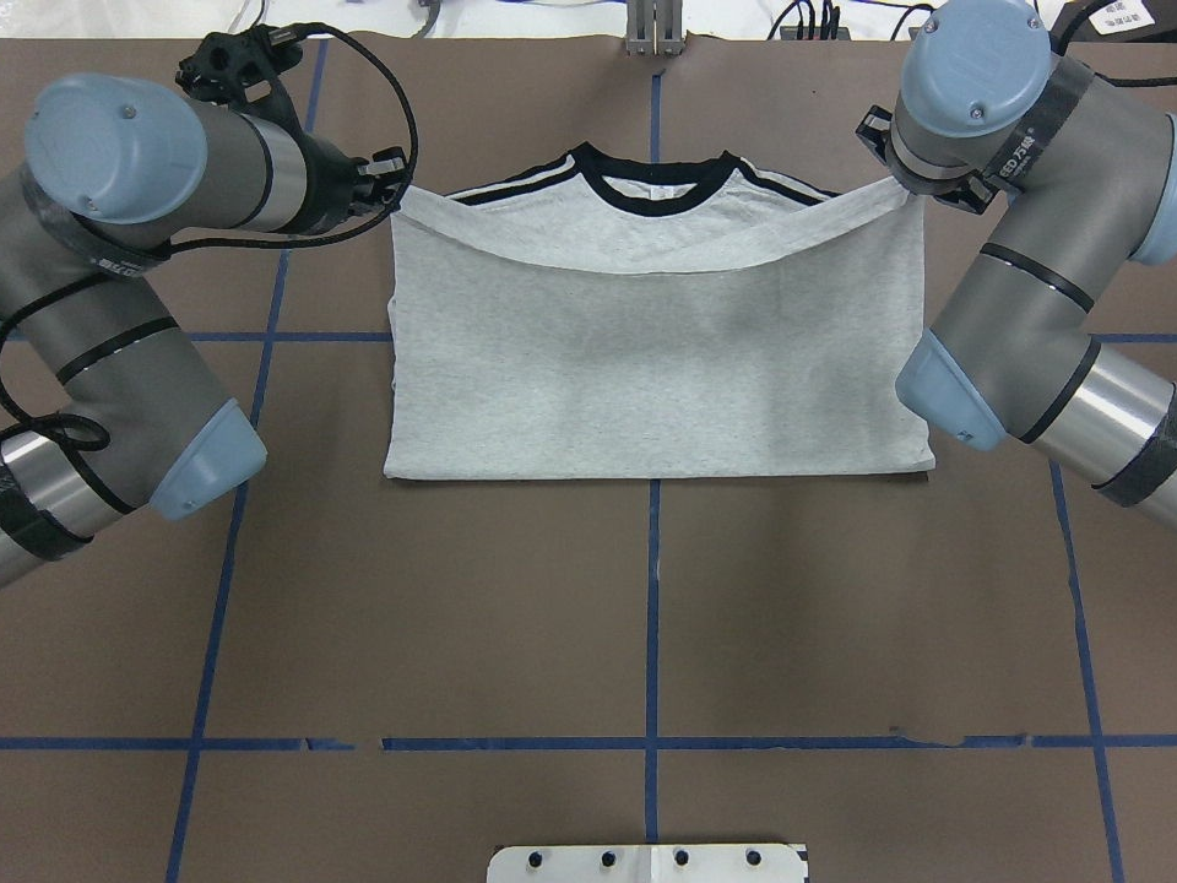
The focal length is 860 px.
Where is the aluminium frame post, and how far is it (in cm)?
(654, 27), 98.9 cm
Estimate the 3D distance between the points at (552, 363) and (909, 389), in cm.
43.8
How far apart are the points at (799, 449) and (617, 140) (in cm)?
42.5
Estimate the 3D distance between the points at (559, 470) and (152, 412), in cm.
38.4
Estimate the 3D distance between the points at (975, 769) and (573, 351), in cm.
54.7
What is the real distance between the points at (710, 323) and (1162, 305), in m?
0.490
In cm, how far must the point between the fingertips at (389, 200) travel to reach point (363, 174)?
11.6
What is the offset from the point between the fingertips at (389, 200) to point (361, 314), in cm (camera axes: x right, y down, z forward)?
-7.2, 8.4, 12.7
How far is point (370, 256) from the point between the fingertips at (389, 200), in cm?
17.5
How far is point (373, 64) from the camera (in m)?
1.012
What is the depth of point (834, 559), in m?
0.819
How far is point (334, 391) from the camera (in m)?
0.877
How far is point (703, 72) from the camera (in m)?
1.026
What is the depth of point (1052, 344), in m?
0.504
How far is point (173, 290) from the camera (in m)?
0.909
